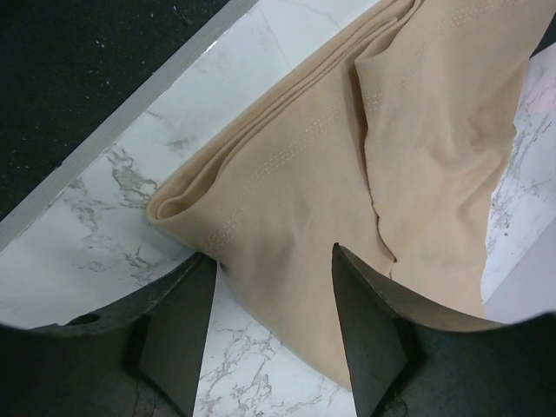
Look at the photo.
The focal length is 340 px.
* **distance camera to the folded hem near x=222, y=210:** 13.2cm
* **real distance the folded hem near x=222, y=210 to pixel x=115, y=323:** 6.7cm
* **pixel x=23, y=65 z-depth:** 9.5cm
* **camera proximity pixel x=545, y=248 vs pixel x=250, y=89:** pixel x=250, y=89
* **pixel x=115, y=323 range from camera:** 7.0cm
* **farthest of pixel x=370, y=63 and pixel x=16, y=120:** pixel x=370, y=63
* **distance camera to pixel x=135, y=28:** 10.7cm
